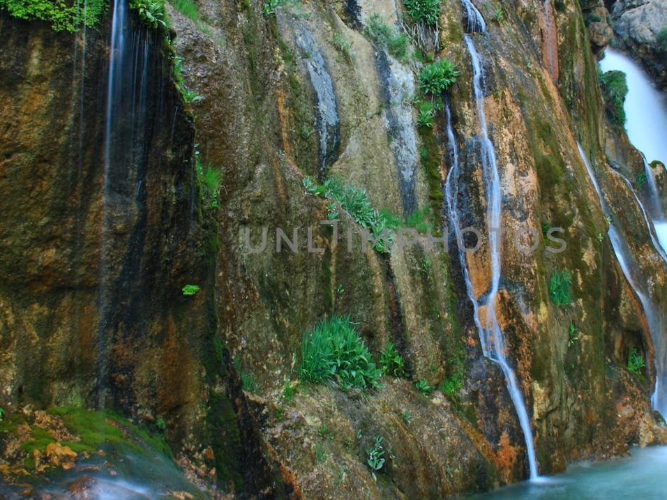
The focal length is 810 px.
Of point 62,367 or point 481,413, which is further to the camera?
point 481,413

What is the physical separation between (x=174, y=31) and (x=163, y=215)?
62.4 inches

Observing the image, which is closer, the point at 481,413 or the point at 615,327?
the point at 481,413

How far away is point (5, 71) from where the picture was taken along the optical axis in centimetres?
571

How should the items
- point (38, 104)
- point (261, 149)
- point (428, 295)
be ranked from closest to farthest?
point (38, 104), point (261, 149), point (428, 295)

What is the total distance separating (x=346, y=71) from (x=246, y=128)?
271 cm

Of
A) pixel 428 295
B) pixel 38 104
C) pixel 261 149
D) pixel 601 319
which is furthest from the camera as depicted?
pixel 601 319

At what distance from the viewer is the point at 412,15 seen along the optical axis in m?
11.3

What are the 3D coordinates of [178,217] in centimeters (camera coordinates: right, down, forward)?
(-126, -27, 680)

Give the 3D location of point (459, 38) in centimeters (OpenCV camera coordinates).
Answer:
(179, -300, 1139)

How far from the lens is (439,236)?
10148mm

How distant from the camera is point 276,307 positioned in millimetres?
8033

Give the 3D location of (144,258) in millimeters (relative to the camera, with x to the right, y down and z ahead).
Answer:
(-1483, 64, 6588)

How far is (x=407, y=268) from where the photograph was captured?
31.4 ft

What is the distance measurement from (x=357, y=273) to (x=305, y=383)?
60.4 inches

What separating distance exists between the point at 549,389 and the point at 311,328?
3.34m

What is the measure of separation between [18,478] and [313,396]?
317 cm

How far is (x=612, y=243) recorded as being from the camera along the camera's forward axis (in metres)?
12.5

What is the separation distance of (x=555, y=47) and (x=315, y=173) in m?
8.67

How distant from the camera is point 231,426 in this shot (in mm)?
7091

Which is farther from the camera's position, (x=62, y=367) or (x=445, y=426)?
(x=445, y=426)

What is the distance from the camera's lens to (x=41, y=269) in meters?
6.07

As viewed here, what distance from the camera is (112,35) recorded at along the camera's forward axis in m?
6.18
